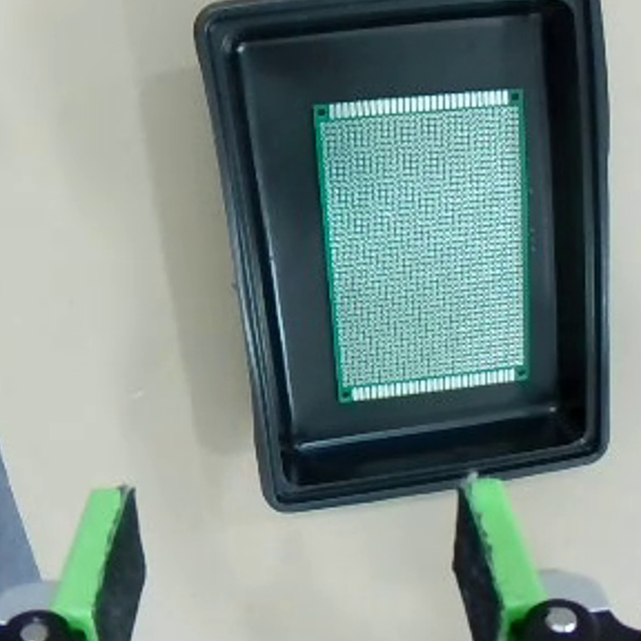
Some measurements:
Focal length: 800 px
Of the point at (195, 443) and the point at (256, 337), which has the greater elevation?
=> It's the point at (256, 337).
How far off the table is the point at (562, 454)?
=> Its height is 1.2 inches.
